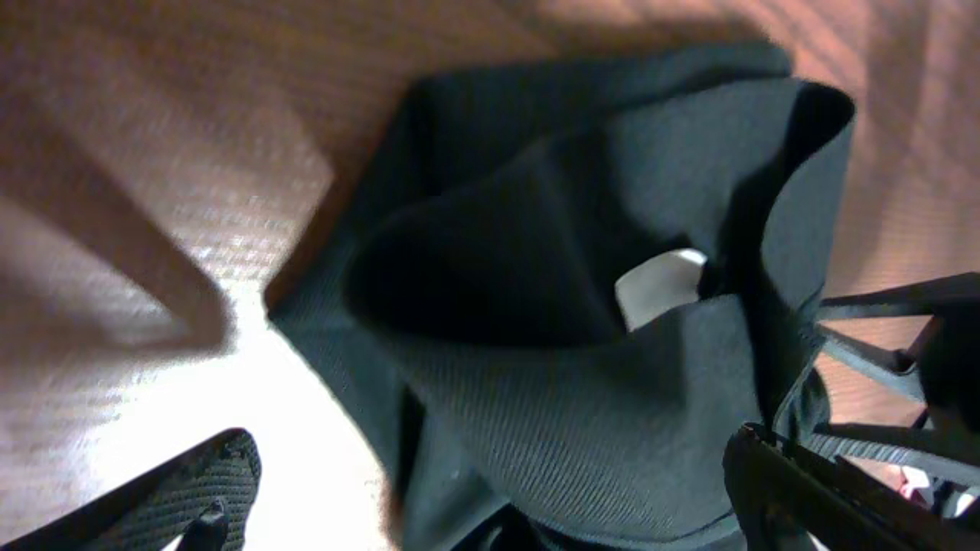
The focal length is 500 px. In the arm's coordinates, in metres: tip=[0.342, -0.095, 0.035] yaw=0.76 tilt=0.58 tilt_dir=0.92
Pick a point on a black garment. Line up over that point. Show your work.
Black garment: pixel (559, 169)
Where the gripper would land: (459, 419)
Gap right in the image ≈ 0.047 m
Gap up in the image ≈ 0.045 m
Image right, in the arm's axes = (cos(yaw), sin(yaw)) = (cos(0.76), sin(0.76)) = (0.725, 0.689)
Image up, in the arm's axes = (-sin(yaw), cos(yaw)) = (-0.689, 0.725)
Move = gap right × image right + gap up × image up = 0.047 × (0.725, 0.689) + 0.045 × (-0.689, 0.725) = (0.003, 0.065) m
Target = tip + move = (0.342, -0.095) + (0.003, 0.065) = (0.345, -0.030) m
Length of the move = √(0.003² + 0.065²) = 0.065 m
Lined up before the move (within 0.02 m)? 0.065 ≥ 0.02, so no
